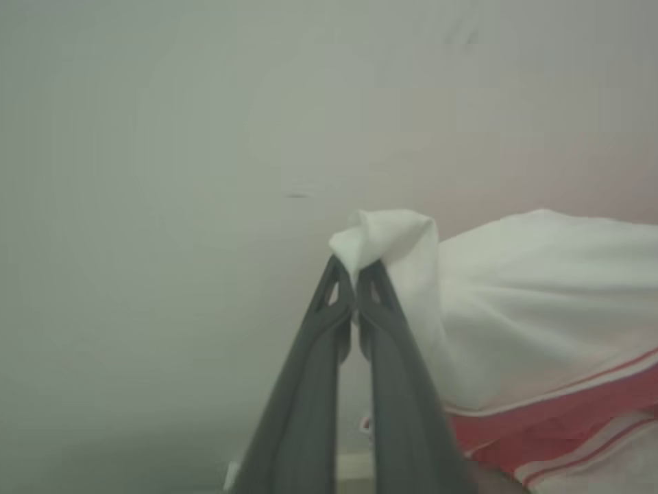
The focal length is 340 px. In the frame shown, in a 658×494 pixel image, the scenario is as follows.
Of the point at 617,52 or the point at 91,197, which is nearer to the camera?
the point at 617,52

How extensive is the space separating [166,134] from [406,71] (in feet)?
0.576

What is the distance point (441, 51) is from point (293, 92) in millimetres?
103

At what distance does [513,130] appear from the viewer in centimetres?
22.7

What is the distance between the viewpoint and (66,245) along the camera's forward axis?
1.014 feet

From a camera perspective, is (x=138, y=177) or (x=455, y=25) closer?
(x=455, y=25)

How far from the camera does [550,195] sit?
24.0cm

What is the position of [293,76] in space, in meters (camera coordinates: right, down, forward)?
(-0.023, -0.111, 0.218)

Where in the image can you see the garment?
(581, 309)

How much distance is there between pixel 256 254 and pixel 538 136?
242mm

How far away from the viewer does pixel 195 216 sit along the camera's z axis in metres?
0.285

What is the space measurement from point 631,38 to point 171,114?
33.9cm

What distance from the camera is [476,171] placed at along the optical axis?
232 millimetres

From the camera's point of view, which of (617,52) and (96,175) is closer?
(617,52)

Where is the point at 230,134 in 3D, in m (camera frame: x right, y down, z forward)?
(-0.069, -0.081, 0.245)

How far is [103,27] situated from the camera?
0.731ft

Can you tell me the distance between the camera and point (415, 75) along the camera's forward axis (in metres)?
0.216

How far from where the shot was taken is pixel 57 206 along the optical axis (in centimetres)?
30.0
